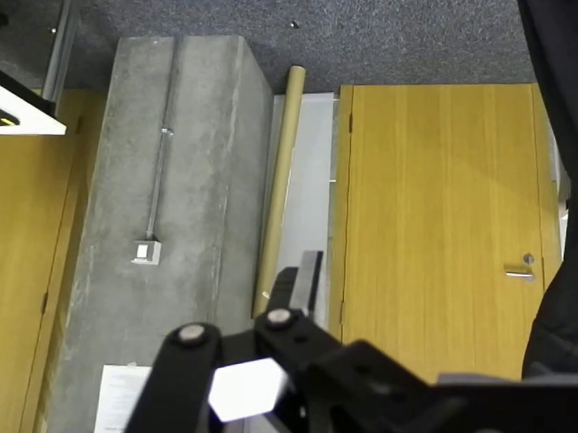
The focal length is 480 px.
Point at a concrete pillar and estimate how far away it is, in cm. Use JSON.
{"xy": [198, 168], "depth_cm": 198.0}
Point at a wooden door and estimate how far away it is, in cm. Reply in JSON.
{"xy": [442, 203], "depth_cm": 232.0}
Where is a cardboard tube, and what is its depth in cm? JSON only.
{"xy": [279, 181], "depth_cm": 231.8}
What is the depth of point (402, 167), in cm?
238.4
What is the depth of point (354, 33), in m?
2.08
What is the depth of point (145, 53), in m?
2.13
